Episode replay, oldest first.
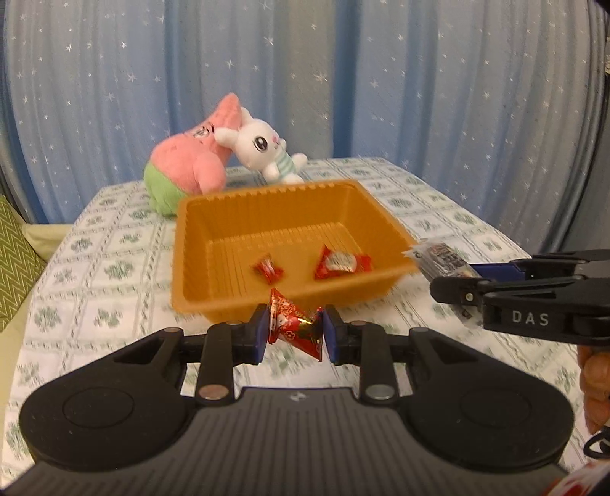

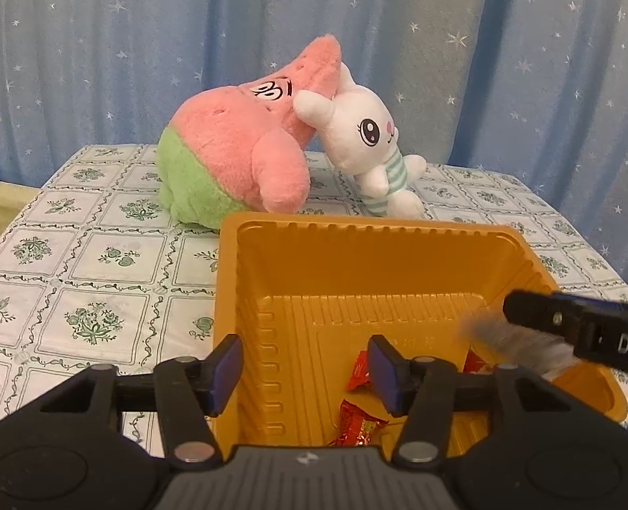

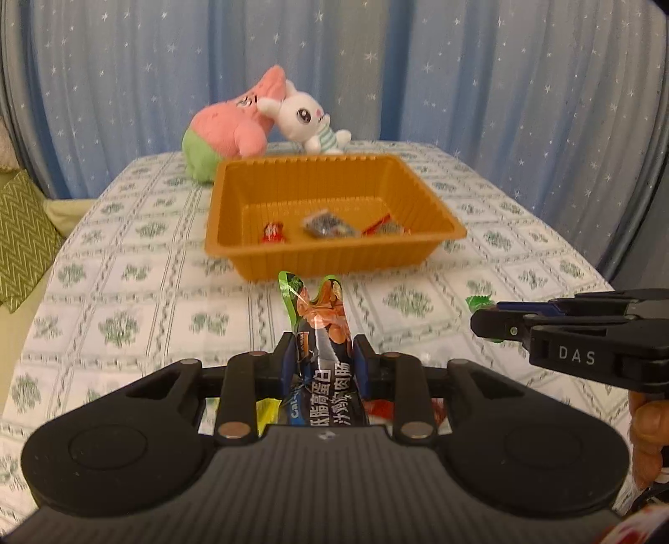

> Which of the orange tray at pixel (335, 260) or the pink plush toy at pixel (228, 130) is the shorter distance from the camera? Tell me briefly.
The orange tray is closest.
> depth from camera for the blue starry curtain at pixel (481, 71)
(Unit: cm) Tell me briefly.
70.9 cm or so.
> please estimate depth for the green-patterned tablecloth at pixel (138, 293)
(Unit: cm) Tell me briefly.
I'd estimate 30.3 cm.
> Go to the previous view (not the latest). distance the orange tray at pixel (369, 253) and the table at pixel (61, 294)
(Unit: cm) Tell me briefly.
Best guess: 26.8 cm.
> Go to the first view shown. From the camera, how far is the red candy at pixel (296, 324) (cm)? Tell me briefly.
Estimated at 13.8 cm.
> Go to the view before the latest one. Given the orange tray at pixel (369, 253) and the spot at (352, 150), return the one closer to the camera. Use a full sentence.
The orange tray at pixel (369, 253) is closer to the camera.
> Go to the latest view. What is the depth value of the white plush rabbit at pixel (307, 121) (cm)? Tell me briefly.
That's 50.9 cm.
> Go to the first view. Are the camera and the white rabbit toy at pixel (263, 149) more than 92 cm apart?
no
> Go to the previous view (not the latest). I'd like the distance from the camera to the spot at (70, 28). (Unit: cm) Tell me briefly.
Estimated at 59.2 cm.
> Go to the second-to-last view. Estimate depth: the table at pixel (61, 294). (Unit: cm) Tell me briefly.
Maybe 27.8 cm.
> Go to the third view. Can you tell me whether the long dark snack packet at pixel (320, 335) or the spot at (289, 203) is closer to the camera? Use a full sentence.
It looks like the long dark snack packet at pixel (320, 335) is nearer.
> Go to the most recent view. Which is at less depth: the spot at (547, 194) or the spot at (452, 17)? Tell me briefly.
It looks like the spot at (452, 17) is nearer.
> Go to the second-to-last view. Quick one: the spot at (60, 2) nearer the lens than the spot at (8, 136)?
yes
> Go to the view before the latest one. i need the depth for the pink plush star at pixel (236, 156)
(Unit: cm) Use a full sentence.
The camera is 32.7 cm from the pink plush star at pixel (236, 156).
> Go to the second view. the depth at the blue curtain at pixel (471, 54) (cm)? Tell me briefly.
52.2 cm, roughly.
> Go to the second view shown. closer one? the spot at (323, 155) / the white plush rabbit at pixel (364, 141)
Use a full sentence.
It looks like the white plush rabbit at pixel (364, 141) is nearer.
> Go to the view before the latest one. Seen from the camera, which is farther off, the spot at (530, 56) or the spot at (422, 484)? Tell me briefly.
The spot at (530, 56) is the more distant one.
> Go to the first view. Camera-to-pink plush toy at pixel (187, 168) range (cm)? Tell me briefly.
Roughly 42.3 cm from the viewpoint.
